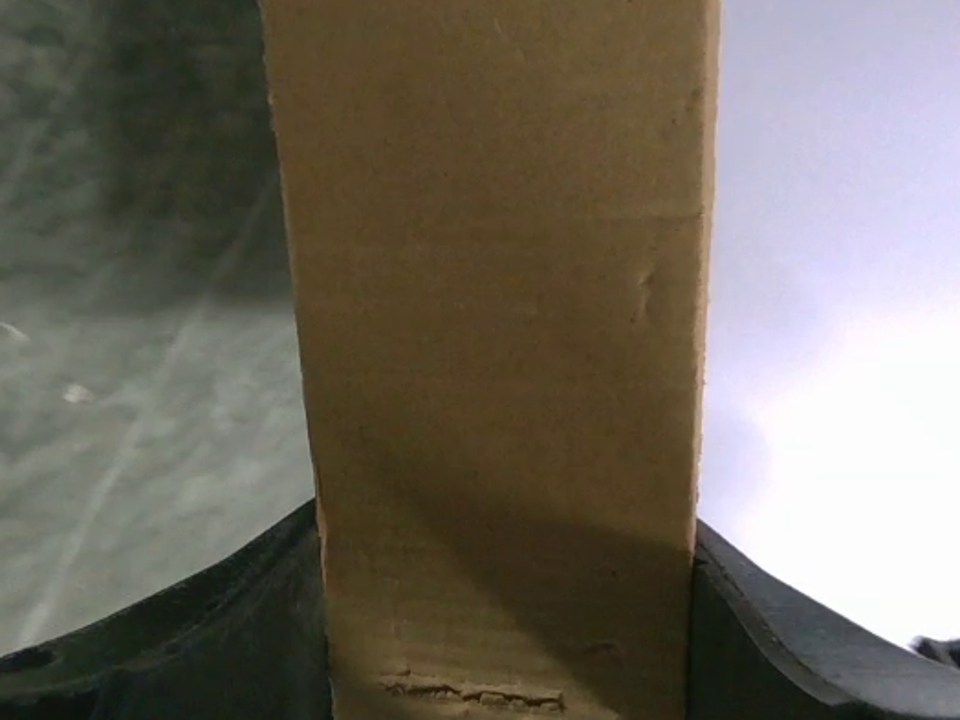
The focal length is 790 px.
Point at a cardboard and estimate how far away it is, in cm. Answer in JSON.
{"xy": [495, 105], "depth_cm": 10.0}
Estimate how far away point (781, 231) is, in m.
0.647
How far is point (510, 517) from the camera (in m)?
0.114
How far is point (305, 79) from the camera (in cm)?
10.2
